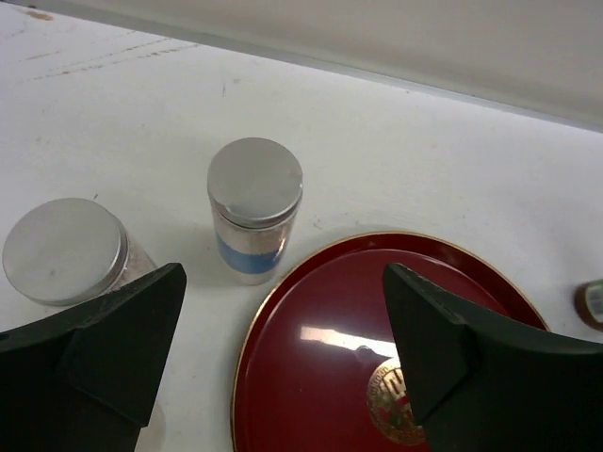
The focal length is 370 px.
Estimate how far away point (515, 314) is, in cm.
35.8
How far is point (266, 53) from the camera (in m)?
0.471
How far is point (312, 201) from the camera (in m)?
0.385
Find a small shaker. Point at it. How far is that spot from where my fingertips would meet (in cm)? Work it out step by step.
Where the fingertips would meet: pixel (282, 272), depth ~ 14.9 cm
Small shaker: pixel (254, 176), depth ~ 22.2 cm
Ahead = object depth - fingertip depth = 22.2 - 14.9 = 7.3 cm
Right of the fingertips ~ -1.9 cm
Down from the fingertips ~ -5.0 cm
Total distance = sqrt(ahead**2 + right**2 + down**2) = sqrt(7.3**2 + (-1.9)**2 + (-5.0)**2) = 9.0 cm
